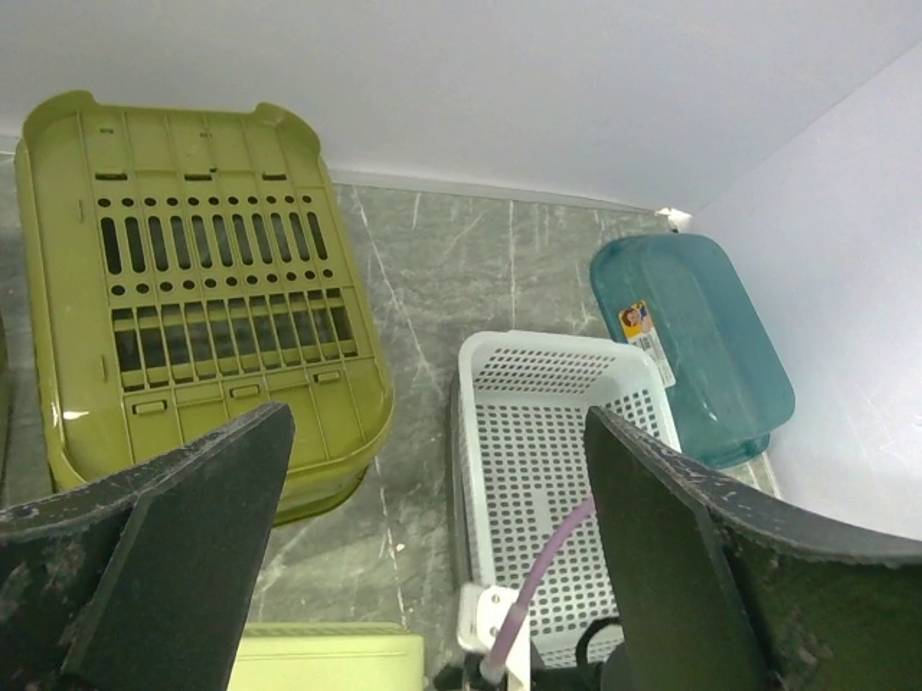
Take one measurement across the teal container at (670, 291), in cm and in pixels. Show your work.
Actual size ≈ 36.4 cm
Edges: (640, 237), (750, 456)
Size in pixels = √((750 − 640)² + (456 − 237)²) = 245 px
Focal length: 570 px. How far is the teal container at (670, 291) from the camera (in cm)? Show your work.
Distance from the camera = focal length × actual size / size in pixels = 570 × 36.4 / 245 = 84.7 cm
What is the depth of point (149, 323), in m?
0.409
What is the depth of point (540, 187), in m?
0.867
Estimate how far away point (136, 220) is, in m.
0.435
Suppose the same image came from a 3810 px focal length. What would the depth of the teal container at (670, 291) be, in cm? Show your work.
Distance from the camera = focal length × actual size / size in pixels = 3810 × 36.4 / 245 = 566.1 cm
